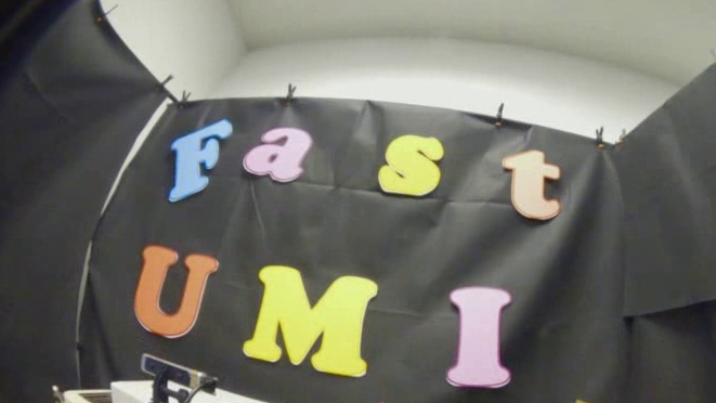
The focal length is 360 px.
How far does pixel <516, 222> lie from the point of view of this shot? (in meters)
0.922 meters

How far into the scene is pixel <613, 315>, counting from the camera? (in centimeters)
69.2 centimeters

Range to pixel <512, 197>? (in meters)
0.967 meters

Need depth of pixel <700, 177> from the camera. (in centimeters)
54.3 centimeters

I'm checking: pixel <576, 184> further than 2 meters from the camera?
nope

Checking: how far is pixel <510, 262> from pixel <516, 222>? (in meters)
0.145 meters

